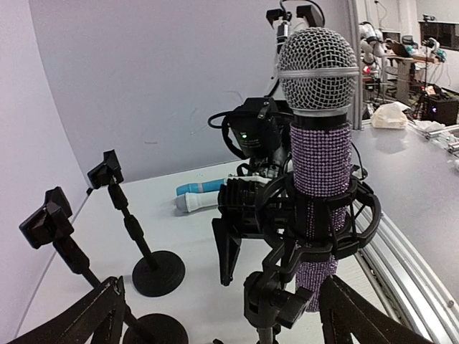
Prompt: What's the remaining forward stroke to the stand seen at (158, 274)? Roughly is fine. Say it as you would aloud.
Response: Twenty-four centimetres.

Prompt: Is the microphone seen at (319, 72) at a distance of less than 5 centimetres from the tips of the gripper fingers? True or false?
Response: False.

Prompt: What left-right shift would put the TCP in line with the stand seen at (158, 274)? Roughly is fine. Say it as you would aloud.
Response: Left: twelve centimetres.

